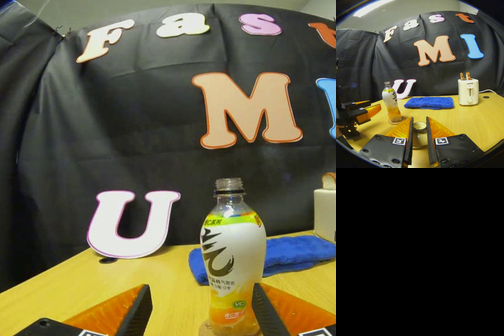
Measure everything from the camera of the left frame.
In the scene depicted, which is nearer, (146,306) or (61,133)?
(146,306)

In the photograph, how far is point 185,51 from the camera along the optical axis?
2.592 ft

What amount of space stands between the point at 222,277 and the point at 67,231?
0.718 meters

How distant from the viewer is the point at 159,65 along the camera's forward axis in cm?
78.7

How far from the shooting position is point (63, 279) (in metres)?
0.379

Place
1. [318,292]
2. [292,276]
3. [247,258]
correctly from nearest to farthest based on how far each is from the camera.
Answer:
1. [247,258]
2. [318,292]
3. [292,276]

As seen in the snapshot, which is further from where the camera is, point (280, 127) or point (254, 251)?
point (280, 127)

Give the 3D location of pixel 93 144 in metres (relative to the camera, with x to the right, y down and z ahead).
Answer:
(-0.289, -0.109, 0.768)

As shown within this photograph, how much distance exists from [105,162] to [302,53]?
1.003 meters

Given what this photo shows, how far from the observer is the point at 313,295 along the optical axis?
197 mm

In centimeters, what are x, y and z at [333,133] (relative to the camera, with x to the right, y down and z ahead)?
(59.3, -17.4, 58.7)

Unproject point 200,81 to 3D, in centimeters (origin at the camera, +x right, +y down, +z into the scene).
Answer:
(10.9, -38.0, 73.4)

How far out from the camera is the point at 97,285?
356 mm

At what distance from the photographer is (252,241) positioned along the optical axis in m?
0.152

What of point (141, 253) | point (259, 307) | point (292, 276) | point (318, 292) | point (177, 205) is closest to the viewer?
point (259, 307)

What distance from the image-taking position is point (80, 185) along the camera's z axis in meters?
0.741

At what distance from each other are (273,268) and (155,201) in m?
0.455

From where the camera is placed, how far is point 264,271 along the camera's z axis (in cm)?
32.1

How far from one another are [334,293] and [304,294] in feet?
0.171

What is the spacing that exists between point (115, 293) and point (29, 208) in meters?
0.565

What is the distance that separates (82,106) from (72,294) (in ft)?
2.486

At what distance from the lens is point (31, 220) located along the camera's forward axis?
2.186 ft

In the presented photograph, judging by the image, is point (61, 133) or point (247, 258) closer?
point (247, 258)
